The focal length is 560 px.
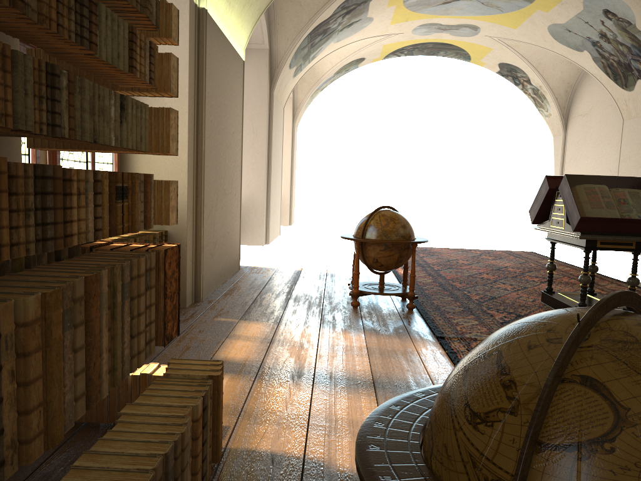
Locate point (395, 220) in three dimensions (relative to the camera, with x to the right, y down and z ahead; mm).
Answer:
(1058, -432, 7784)

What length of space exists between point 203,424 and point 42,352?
3.81 ft

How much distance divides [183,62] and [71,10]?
5.34 meters

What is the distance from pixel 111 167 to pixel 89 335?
514 cm

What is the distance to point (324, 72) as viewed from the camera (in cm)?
2189

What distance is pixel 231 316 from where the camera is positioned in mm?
7036

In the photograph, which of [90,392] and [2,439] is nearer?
[2,439]

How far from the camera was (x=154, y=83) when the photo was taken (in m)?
2.98

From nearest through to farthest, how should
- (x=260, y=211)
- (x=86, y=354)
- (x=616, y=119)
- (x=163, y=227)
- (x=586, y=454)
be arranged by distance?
1. (x=586, y=454)
2. (x=86, y=354)
3. (x=163, y=227)
4. (x=260, y=211)
5. (x=616, y=119)

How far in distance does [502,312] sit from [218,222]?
14.8 feet

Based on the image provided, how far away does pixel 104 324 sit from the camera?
245cm

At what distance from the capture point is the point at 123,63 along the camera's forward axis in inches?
101

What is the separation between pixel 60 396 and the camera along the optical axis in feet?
6.71

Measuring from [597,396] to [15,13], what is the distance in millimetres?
1940

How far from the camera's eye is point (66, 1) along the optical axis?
200 cm

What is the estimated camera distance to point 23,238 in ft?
5.91

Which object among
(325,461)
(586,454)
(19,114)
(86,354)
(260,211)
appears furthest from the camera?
(260,211)

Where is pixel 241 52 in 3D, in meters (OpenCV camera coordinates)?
(-1.45, -3.67, 10.26)

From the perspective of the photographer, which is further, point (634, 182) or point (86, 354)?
point (634, 182)

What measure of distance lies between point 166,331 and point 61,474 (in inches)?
38.7

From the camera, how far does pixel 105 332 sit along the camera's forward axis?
2.47 meters

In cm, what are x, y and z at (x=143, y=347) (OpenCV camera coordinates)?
(-94, 51, 294)

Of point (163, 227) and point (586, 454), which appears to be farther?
point (163, 227)
